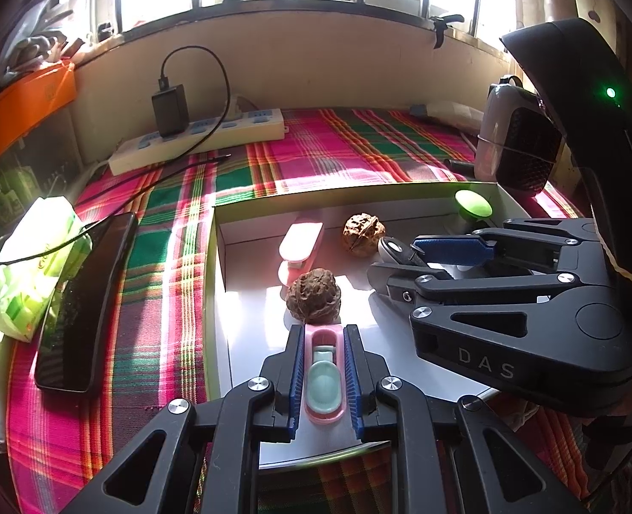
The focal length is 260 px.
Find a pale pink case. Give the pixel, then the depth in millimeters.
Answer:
[324, 373], 99 millimeters

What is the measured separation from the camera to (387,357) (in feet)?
0.419

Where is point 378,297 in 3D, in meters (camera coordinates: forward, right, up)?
(0.152, 0.037, -0.024)

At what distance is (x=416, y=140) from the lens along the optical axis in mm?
342

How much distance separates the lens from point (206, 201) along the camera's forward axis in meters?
0.219

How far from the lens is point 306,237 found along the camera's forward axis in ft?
0.501

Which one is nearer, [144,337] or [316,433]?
[316,433]

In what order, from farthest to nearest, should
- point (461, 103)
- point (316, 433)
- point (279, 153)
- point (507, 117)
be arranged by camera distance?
1. point (461, 103)
2. point (279, 153)
3. point (507, 117)
4. point (316, 433)

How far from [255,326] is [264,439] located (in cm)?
7.7

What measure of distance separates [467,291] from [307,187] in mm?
177

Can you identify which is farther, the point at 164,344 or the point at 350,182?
the point at 350,182

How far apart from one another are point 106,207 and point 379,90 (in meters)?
0.485

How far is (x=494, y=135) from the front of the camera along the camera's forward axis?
0.208 metres

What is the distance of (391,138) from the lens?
0.339 meters

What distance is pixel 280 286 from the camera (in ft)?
0.512

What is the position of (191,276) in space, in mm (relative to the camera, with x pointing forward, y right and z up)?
(162, -84, -13)

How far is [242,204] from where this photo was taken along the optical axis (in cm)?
15.9

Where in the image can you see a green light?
[610, 92]

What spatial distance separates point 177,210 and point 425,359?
224 mm
